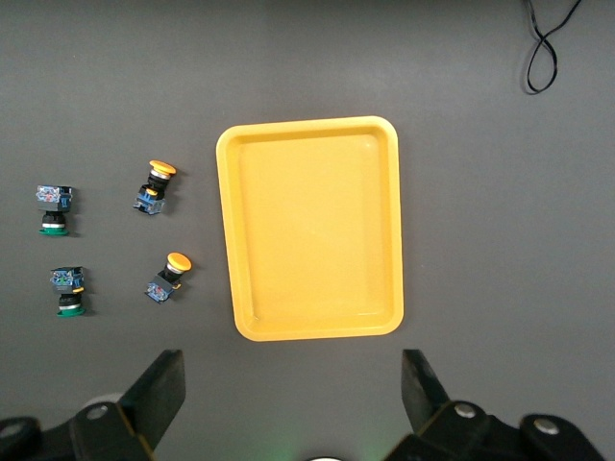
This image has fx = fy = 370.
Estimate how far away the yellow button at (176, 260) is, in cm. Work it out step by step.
Real span ≈ 4.0 cm
Edges: (168, 255), (190, 268)
Span in the image = √((190 − 168)² + (268 − 255)²) = 26 px
Distance = focal length × real span ÷ span in the image = 370 × 4.0 ÷ 26 = 56.9 cm
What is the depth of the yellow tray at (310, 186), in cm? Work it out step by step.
Real span ≈ 33.3 cm
Edges: (305, 121), (319, 337)
Span in the image = √((319 − 305)² + (337 − 121)²) = 216 px
Distance = focal length × real span ÷ span in the image = 370 × 33.3 ÷ 216 = 57.0 cm
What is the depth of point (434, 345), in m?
0.613
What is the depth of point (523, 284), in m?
0.593
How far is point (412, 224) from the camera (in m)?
0.582
